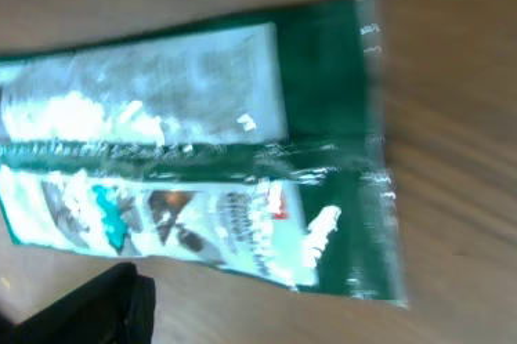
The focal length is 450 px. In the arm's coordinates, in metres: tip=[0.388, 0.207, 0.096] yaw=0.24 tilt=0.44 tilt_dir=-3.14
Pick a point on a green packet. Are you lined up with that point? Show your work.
Green packet: at (271, 212)
Going straight down, the gripper lands at: (421, 140)
Offset right in the picture ≈ -0.071 m
Offset up in the picture ≈ -0.049 m
Picture right, in the arm's axes = (cos(yaw), sin(yaw)) = (cos(0.24), sin(0.24)) = (0.971, 0.238)
Picture up, in the arm's axes = (-sin(yaw), cos(yaw)) = (-0.238, 0.971)
Move = offset right × picture right + offset up × picture up = -0.071 × (0.971, 0.238) + (-0.049) × (-0.238, 0.971) = (-0.057, -0.064) m
New position = tip + move = (0.388, 0.207) + (-0.057, -0.064) = (0.331, 0.143) m
Distance to move = √((-0.057)² + (-0.064)²) = 0.086 m
Lined up (within 0.02 m)? 0.086 ≥ 0.02, so no
